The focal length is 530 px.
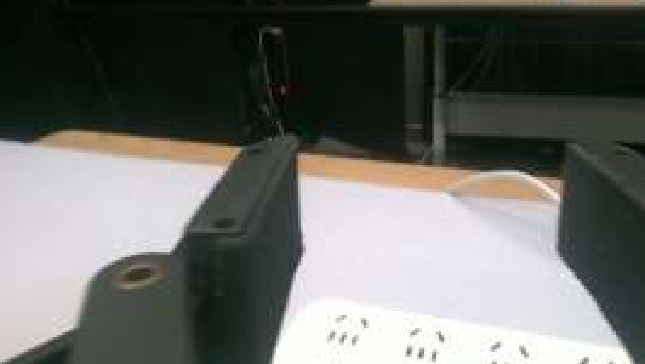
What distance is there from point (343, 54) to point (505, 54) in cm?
69.3

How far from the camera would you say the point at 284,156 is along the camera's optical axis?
0.314 feet

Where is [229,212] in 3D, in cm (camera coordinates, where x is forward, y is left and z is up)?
(7.6, 1.3, -0.4)

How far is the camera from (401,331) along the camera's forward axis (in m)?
0.285

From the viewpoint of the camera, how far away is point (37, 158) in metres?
0.650

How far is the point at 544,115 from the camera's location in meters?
1.791

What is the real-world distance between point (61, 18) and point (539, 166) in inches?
70.07

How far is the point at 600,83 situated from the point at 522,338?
208.7 cm

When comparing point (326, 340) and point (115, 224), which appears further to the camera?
point (115, 224)

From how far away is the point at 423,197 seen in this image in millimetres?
488

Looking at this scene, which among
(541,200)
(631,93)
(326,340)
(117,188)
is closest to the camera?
(326,340)

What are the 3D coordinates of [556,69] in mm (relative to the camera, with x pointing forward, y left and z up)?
(2066, -967, 464)

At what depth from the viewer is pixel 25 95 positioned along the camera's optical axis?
1503 mm

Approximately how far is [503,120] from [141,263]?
1.922 meters

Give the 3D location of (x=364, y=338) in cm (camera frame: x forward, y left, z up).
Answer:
(28.3, -2.3, -8.2)

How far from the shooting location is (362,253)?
16.22 inches

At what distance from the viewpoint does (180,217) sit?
49.0 centimetres

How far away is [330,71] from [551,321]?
6.804 ft

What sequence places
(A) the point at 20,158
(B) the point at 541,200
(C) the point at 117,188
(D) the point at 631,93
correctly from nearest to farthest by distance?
(B) the point at 541,200
(C) the point at 117,188
(A) the point at 20,158
(D) the point at 631,93

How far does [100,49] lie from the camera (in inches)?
61.72

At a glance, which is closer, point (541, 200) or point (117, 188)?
point (541, 200)

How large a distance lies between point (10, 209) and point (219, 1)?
4.157 feet
